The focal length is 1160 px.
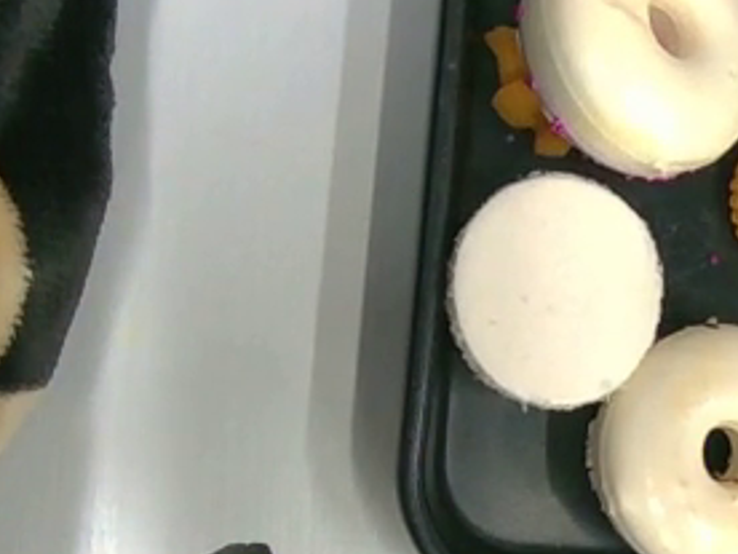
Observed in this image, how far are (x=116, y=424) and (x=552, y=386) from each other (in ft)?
0.344

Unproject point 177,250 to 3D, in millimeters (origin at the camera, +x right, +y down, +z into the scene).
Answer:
(-44, -6, 301)

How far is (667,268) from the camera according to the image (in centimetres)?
32.0

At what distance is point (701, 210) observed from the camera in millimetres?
324

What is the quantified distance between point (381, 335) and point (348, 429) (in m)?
0.026

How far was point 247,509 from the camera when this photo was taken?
29.7cm

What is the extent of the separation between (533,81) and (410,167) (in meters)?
0.044

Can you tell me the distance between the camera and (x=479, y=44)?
316 mm

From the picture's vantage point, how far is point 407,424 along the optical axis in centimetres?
28.1

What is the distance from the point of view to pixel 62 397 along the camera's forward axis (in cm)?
29.3

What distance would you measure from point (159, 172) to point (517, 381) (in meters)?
0.100

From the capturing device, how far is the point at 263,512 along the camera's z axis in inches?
11.71

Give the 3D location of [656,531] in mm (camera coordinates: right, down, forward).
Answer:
(72, 64, 282)

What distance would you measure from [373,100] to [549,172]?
0.049 m

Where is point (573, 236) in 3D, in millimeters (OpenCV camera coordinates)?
(51, -10, 286)

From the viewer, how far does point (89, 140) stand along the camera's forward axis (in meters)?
0.251

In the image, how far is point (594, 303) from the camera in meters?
0.286

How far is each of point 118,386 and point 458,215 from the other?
9.2 centimetres
